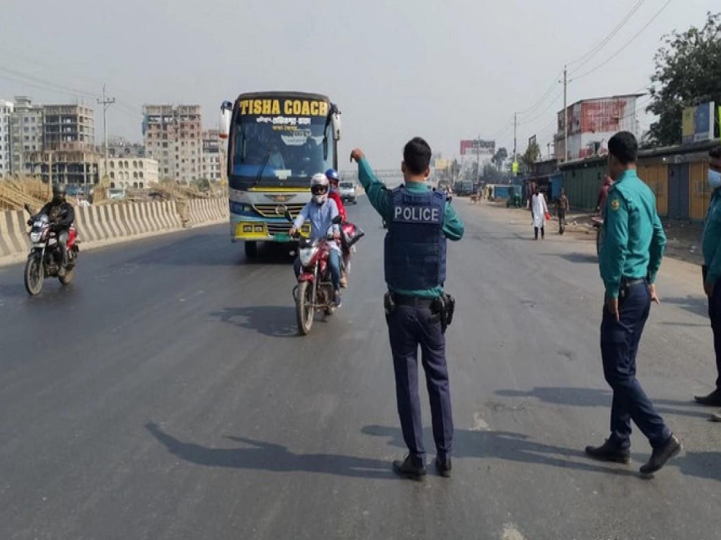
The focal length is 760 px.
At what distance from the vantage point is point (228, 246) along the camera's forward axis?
2127 cm

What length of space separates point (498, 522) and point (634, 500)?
32.1 inches

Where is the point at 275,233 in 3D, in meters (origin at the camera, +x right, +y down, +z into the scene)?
(-1.74, -0.75, 15.61)

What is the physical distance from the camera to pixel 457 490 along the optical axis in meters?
4.08

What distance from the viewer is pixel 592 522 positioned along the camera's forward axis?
3677 millimetres

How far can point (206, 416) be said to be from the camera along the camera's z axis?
211 inches

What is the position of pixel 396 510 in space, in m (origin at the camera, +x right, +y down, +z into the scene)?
(0.18, 1.20, 3.81)

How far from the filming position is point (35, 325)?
29.2ft

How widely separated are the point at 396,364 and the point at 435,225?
817 mm

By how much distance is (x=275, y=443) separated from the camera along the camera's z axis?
4816mm

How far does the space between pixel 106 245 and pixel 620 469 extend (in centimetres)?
1936

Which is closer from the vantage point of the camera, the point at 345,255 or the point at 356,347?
the point at 356,347

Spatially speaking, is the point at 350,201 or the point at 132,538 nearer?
the point at 132,538

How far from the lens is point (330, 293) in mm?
9244

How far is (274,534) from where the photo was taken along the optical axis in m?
3.54

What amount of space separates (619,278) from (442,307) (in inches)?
39.5

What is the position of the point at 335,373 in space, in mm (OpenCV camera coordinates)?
(-217, 900, 6630)

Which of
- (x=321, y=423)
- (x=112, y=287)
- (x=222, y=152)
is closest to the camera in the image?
(x=321, y=423)

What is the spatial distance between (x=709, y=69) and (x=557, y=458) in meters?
44.1

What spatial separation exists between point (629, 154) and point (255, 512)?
285 cm

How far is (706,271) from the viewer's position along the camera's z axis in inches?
220

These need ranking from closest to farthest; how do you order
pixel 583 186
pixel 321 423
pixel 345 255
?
pixel 321 423
pixel 345 255
pixel 583 186

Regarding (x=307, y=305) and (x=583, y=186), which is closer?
(x=307, y=305)
